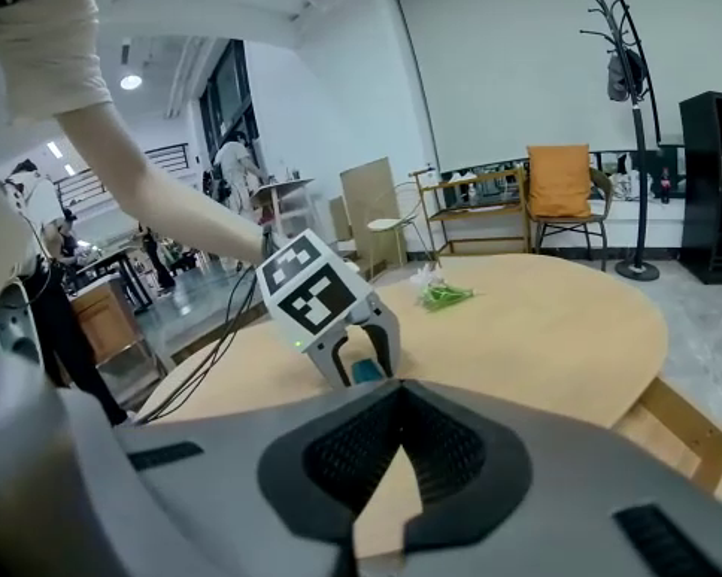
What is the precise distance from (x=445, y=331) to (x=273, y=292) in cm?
28.2

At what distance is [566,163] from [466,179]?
64.9 centimetres

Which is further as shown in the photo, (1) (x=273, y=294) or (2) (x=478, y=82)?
(2) (x=478, y=82)

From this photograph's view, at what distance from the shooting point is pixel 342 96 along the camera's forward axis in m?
1.790

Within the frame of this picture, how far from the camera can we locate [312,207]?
236.9cm

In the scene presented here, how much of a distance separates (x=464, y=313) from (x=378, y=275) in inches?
66.08

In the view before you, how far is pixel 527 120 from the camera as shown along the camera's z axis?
1090 millimetres

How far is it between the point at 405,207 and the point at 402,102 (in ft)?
3.017

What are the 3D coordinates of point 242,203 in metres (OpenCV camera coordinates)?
(-1.286, -0.872, 2.233)

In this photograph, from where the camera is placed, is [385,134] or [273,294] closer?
[273,294]

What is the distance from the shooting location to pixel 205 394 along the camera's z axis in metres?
0.379

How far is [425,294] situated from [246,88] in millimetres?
4949

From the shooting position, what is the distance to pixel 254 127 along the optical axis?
11.176 ft

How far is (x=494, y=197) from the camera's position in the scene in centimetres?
154.6

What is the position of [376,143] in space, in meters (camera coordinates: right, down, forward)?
(0.106, -1.307, 1.811)

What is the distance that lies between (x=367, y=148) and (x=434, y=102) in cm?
73.7

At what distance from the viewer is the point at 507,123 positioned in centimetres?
119.3

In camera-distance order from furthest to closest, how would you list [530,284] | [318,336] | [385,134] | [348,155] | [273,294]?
[348,155] > [385,134] > [530,284] > [318,336] > [273,294]

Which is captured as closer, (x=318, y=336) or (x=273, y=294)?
(x=273, y=294)

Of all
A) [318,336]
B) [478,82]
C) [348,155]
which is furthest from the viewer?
[348,155]

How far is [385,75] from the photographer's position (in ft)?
4.712

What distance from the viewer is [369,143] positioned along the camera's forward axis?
1.858 meters

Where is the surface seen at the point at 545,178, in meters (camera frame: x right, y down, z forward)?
(1.083, -0.655, 0.978)
